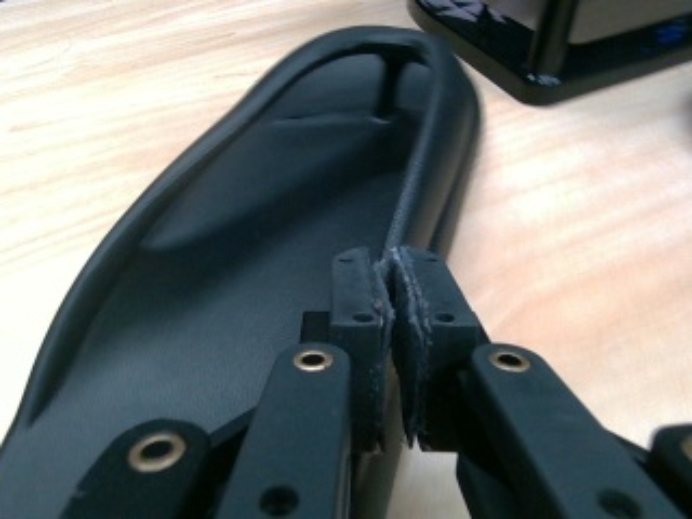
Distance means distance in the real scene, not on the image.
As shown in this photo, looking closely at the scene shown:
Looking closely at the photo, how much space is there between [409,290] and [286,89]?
187 mm

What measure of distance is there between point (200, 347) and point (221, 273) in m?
0.032

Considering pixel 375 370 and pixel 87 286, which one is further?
pixel 87 286

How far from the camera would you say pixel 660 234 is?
180mm

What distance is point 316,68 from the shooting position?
25.3 centimetres

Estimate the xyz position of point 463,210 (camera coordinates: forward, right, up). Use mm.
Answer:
(194, 48, 20)

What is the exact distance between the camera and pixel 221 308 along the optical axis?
16.5 centimetres

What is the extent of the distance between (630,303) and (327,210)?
0.115 m

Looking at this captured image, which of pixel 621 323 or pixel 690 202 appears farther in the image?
pixel 690 202

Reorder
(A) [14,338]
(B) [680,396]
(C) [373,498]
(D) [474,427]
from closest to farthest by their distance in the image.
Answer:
(D) [474,427]
(C) [373,498]
(B) [680,396]
(A) [14,338]

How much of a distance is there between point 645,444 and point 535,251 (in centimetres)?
7.3

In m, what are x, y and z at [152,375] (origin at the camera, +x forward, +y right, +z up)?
(0.144, -0.060, -0.036)

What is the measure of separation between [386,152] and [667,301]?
12.3 centimetres

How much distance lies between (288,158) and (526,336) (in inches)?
4.95

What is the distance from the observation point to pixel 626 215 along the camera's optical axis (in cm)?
18.7

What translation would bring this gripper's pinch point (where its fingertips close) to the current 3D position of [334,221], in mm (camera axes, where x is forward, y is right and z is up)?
(77, -12, 23)

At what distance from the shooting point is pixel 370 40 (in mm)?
238

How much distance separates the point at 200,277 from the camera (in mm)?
174

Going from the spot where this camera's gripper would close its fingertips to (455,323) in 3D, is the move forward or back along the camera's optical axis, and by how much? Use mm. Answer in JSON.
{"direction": "back", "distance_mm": 36}

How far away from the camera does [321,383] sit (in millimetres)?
66

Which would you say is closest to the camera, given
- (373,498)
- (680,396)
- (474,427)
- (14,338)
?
(474,427)

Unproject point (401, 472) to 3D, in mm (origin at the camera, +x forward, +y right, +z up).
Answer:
(122, 14, -56)

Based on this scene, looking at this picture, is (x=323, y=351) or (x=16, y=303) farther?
(x=16, y=303)

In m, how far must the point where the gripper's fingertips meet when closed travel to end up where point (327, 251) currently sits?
0.069

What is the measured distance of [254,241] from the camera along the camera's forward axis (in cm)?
18.4

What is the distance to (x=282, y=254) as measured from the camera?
0.180 meters

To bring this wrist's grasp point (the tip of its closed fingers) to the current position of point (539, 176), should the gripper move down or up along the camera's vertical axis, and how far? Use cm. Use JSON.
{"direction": "up", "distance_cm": 4.4}
